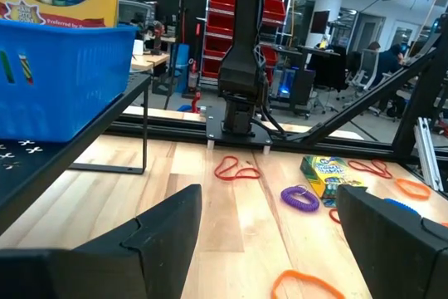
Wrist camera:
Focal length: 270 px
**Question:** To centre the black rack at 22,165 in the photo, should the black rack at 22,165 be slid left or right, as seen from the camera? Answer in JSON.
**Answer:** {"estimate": "right"}

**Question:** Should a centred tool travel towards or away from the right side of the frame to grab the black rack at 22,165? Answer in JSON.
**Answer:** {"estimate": "away from"}

